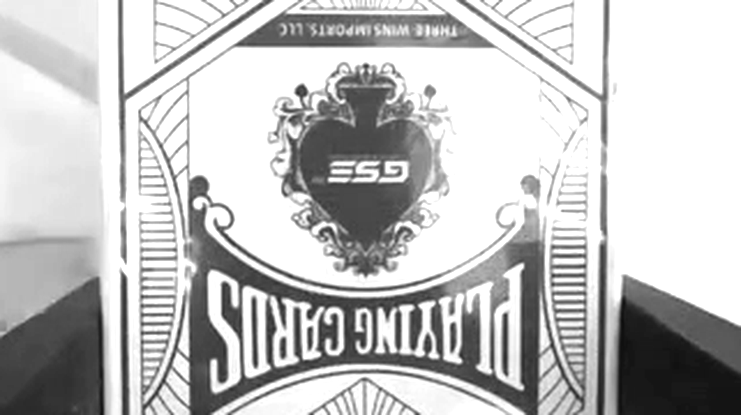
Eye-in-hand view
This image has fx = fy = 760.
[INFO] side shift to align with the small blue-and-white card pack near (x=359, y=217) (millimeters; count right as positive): -3
